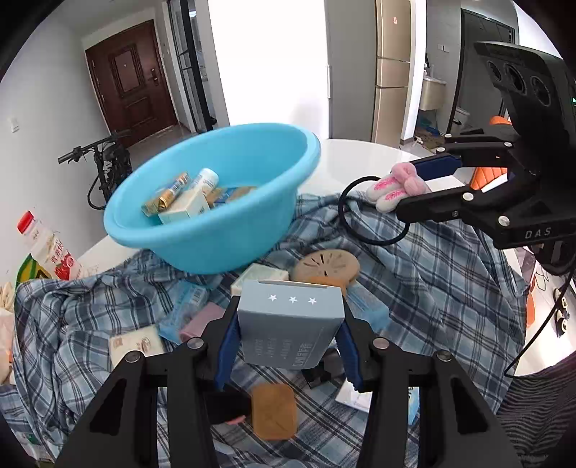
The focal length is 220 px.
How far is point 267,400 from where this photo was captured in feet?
0.565

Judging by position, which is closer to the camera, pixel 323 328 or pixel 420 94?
pixel 323 328

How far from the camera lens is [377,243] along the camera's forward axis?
27.0cm

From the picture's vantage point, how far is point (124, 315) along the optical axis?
0.238m

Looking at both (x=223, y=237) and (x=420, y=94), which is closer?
(x=223, y=237)

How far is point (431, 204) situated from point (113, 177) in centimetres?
174.1

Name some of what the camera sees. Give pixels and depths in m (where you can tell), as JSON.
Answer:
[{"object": "tan round disc", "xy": [329, 265], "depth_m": 0.253}, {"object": "blue basin", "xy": [216, 238], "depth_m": 0.203}, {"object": "blue plaid cloth", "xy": [432, 288]}]

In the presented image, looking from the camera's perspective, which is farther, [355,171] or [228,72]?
[228,72]

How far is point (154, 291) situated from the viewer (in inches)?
10.72

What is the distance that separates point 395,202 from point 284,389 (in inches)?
7.54

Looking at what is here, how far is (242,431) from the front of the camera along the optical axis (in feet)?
0.540

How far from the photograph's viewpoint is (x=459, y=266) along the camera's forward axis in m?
0.266

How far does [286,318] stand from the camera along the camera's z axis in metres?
0.090

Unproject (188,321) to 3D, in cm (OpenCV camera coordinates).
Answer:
(-11.5, 9.0, 22.7)

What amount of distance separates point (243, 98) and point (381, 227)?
148.3 centimetres

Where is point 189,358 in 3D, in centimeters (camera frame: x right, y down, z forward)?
(-3.5, 4.1, 6.6)

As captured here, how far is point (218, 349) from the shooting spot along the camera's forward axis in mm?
75

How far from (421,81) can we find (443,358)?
2587mm
